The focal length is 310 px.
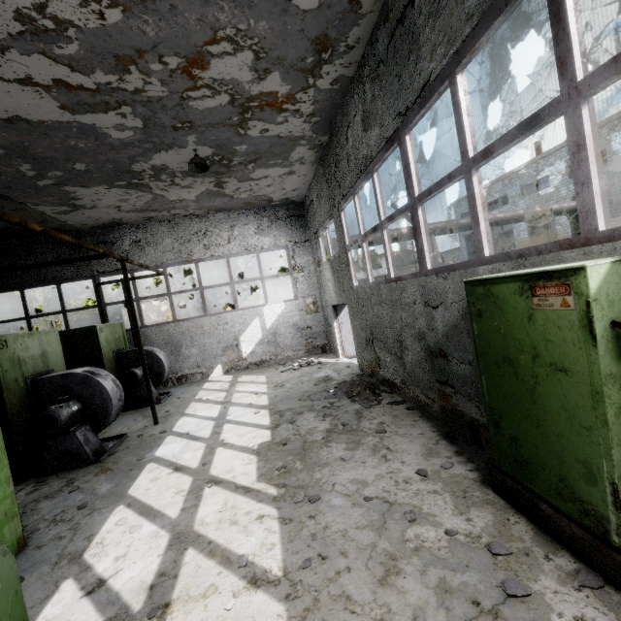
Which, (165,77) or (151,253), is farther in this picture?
(151,253)

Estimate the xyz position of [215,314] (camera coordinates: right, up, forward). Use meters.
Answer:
(-4.09, -0.19, 13.41)

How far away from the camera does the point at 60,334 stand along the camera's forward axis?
32.0 ft

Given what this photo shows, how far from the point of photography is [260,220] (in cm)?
1364

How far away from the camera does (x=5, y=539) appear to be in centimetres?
392

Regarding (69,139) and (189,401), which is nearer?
(69,139)

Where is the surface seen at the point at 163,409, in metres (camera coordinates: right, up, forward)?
(-4.57, -3.09, 9.66)

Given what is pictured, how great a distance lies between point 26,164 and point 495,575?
36.4 feet

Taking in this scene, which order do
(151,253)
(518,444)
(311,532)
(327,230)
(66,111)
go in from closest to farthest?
(518,444)
(311,532)
(66,111)
(327,230)
(151,253)

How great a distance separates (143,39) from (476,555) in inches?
306

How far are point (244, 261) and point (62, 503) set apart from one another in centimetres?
1370

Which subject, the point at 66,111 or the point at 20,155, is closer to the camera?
the point at 66,111

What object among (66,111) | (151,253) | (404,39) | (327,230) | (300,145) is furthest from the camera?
(151,253)

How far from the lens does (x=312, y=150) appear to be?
9.29 meters

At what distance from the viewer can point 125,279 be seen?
812cm

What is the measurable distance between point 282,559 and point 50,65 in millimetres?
7616

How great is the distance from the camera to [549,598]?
7.83ft

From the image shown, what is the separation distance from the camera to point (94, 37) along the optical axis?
454 cm

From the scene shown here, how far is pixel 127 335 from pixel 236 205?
6996 mm

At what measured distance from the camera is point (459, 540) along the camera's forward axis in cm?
304

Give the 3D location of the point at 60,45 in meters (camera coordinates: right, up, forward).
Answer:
(-3.67, 3.90, 4.56)

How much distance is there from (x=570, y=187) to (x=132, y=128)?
1252 inches

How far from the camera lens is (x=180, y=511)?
4.32 m
